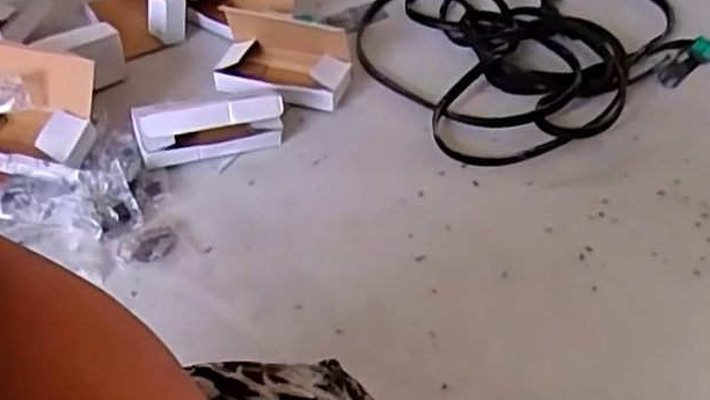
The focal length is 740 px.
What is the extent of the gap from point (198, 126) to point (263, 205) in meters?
0.154

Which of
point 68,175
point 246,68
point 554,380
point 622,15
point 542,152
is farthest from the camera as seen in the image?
point 622,15

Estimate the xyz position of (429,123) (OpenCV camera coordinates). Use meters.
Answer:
(0.124, -0.126, 1.263)

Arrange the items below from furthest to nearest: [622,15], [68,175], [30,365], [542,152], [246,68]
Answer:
[622,15]
[246,68]
[542,152]
[68,175]
[30,365]

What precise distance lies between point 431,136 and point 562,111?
0.228 metres

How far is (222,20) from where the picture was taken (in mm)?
1402

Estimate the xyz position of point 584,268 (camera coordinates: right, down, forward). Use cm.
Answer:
(32.7, 9.9, 106.1)

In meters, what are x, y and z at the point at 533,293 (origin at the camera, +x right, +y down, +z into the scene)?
(0.246, 0.131, 1.025)

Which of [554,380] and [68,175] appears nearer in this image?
[554,380]

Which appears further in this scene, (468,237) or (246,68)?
(246,68)

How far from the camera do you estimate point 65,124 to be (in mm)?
1117

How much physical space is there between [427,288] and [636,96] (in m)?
0.579

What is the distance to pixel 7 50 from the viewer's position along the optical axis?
112.1 cm

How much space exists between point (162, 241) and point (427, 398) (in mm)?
444

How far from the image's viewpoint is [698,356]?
0.953m

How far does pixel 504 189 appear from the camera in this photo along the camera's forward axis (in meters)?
1.179

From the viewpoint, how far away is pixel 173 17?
139.6cm

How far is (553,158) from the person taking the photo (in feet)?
4.012

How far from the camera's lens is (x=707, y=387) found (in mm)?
922

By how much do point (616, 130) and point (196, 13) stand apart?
0.797 meters

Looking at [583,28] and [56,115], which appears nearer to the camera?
[56,115]

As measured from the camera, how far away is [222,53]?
1378 mm

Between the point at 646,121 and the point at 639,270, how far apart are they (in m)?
0.329
